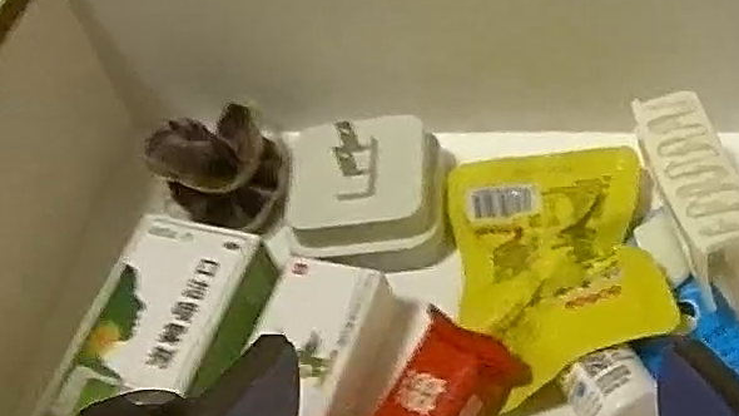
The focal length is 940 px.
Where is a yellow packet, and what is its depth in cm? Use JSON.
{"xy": [554, 280], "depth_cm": 33.7}
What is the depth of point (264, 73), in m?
0.41
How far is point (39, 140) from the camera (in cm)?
37.3
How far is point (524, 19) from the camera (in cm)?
37.0
